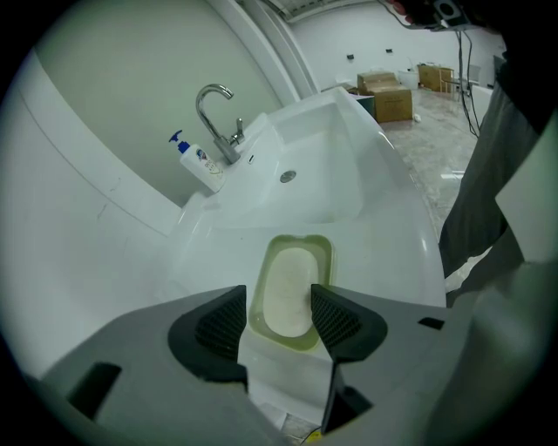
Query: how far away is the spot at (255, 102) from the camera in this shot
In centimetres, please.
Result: The spot at (255, 102) has a depth from the camera of 80.0 cm.
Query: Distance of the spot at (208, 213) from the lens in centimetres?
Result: The depth of the spot at (208, 213) is 35.8 cm.
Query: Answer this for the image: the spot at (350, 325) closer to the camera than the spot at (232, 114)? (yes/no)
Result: yes
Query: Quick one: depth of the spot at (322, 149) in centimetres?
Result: Relative to the camera, the spot at (322, 149) sits at a depth of 47.3 cm.
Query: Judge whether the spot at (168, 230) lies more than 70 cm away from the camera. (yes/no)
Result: no
